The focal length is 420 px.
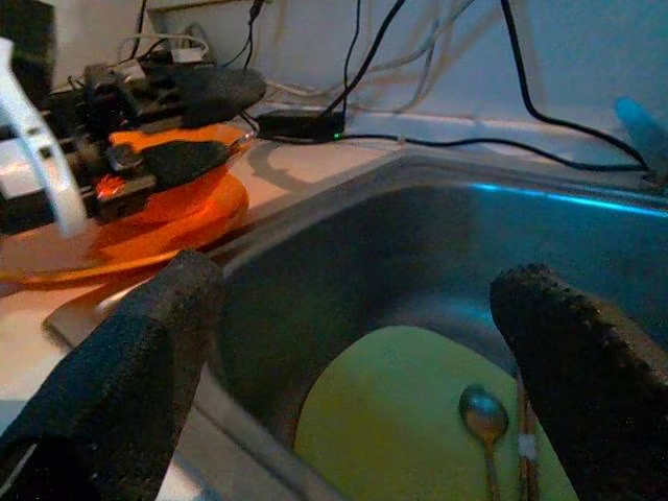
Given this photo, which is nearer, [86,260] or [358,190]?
[86,260]

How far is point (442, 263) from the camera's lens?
18.68 inches

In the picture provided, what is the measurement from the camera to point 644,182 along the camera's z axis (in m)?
0.399

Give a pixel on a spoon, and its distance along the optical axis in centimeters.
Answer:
[483, 412], 38.9 centimeters

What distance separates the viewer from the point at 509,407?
1.297 feet

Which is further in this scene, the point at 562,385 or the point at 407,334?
the point at 407,334

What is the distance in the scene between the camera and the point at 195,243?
0.330 metres

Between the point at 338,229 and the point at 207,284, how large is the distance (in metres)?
0.322

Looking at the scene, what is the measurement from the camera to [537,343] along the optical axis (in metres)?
0.085

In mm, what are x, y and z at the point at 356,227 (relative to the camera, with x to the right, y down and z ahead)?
(19, -15, 425)

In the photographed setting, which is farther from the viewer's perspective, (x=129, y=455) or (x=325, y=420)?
(x=325, y=420)

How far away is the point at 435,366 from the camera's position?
43.5cm

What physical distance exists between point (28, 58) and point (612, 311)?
250 mm

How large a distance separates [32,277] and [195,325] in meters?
0.266

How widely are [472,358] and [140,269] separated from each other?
33.9 centimetres

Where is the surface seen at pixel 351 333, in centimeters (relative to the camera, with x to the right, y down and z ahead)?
(1.5, 9.9, 45.2)

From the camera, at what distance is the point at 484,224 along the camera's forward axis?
45.0 centimetres

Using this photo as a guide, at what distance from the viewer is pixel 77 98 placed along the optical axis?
23.5 centimetres
